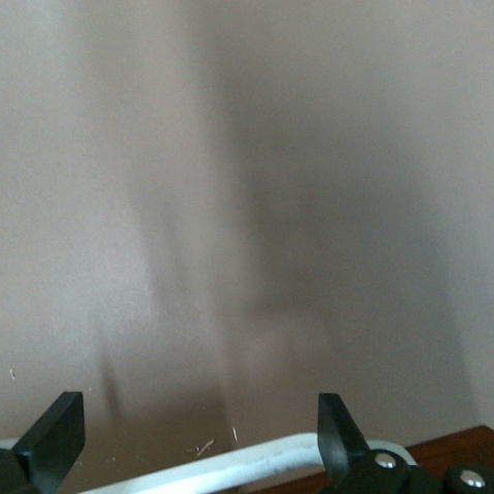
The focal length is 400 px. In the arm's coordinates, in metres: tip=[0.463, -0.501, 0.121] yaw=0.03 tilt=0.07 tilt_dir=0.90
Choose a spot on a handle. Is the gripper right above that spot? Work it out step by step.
Handle: pixel (234, 464)
Where the gripper would land: (205, 330)
Gap right in the image ≈ 0.012 m
Gap up in the image ≈ -0.023 m
Image right, in the arm's axes = (cos(yaw), sin(yaw)) = (cos(0.03), sin(0.03)) = (1.000, 0.030)
Image up, in the arm's axes = (-sin(yaw), cos(yaw)) = (-0.030, 1.000)
Move = gap right × image right + gap up × image up = 0.012 × (1.000, 0.030) + (-0.023) × (-0.030, 1.000) = (0.013, -0.023) m
Goal = tip + move = (0.463, -0.501) + (0.013, -0.023) = (0.476, -0.524) m
Distance to move = √(0.013² + (-0.023)²) = 0.026 m
Lined up (within 0.02 m)? 0.026 ≥ 0.02, so no
